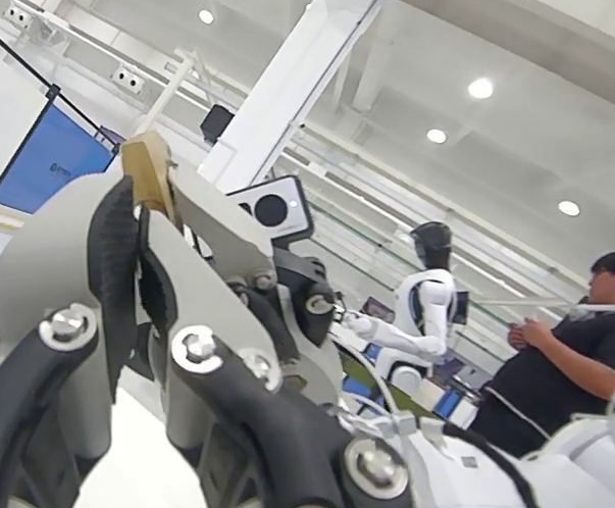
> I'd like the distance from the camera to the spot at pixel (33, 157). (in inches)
About 131.8 inches.
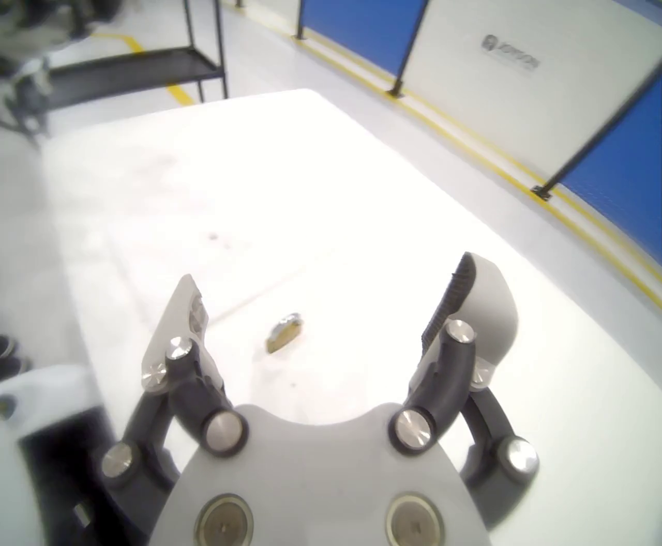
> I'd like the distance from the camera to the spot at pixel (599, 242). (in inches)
About 58.7 inches.
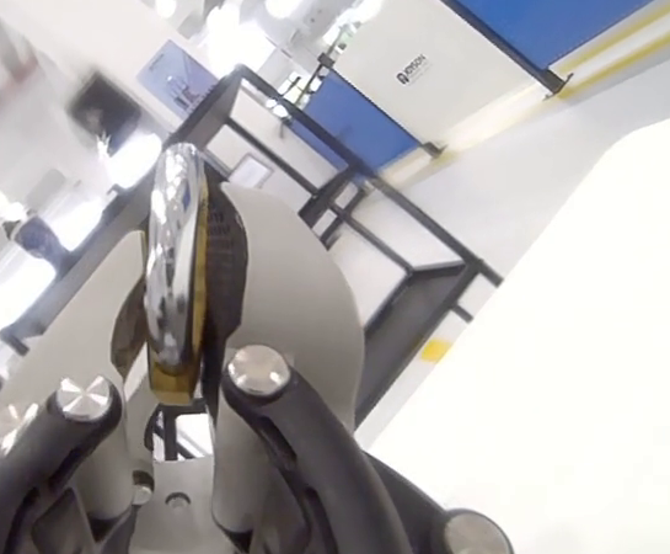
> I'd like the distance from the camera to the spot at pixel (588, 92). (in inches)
About 112.4 inches.
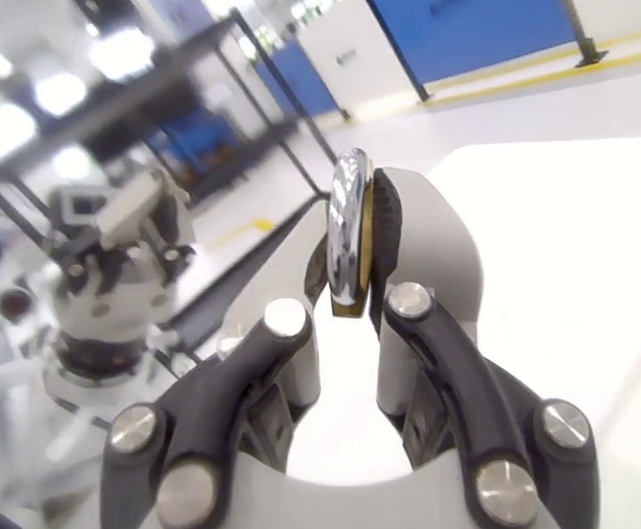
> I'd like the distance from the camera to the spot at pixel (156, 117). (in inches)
About 162.0 inches.
